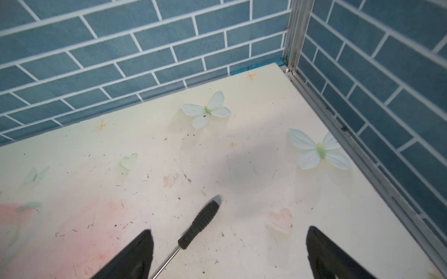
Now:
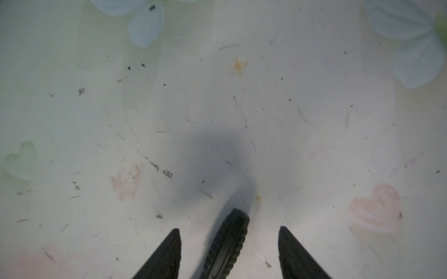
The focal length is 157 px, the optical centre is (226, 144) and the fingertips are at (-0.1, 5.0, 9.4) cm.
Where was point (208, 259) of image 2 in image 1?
[194, 222]
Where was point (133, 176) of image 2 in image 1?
[174, 178]
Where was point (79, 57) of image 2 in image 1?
[169, 126]
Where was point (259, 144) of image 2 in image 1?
[232, 177]
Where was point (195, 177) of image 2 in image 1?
[201, 184]
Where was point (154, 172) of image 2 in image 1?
[184, 178]
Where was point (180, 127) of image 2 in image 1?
[201, 162]
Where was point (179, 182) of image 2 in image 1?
[193, 185]
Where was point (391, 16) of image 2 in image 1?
[298, 139]
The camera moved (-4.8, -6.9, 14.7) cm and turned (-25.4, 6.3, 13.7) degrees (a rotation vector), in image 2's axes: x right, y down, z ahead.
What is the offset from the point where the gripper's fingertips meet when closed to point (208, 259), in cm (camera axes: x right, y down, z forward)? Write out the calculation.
Match in image 1: (194, 222)
Lens distortion: small
With the camera's turn undone = (194, 222) rotated by (25.4, -6.3, -13.7) degrees = (190, 155)
Disparity in y = 155 - 259 = -104 px
Pixels from centre = 155 - 144 = 11 px
Depth = (focal length · move down - pixels from centre · move ahead) / disparity = (157 · (-6.9) - 11 · 14.7) / (-104) = (-1083.3 - 161.7) / (-104) = -1245 / (-104) = 12.0 cm
Right of the camera ≈ -1.4 cm
Down from the camera ≈ 8.2 cm
Offset = (right, down, depth) - fingertips = (-1.4, 8.2, 12.0) - (-0.1, 5.0, 9.4) = (-1.3, 3.2, 2.6) cm
Between the fingers? no
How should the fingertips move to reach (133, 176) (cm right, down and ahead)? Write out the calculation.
Match in image 1: (174, 178)
Lens distortion: small
With the camera's turn undone = (174, 178) rotated by (25.4, -6.3, -13.7) degrees = (156, 122)
Disparity in y = 122 - 176 = -54 px
Pixels from centre = 122 - 144 = -22 px
Depth = (focal length · move down - pixels from centre · move ahead) / disparity = (157 · (-6.9) - (-22) · 14.7) / (-54) = (-1083.3 - (-323.4)) / (-54) = -759.9 / (-54) = 14.1 cm
Right of the camera ≈ -8.4 cm
Down from the camera ≈ 2.6 cm
Offset = (right, down, depth) - fingertips = (-8.4, 2.6, 14.1) - (-0.1, 5.0, 9.4) = (-8.3, -2.4, 4.7) cm
Between the fingers? no
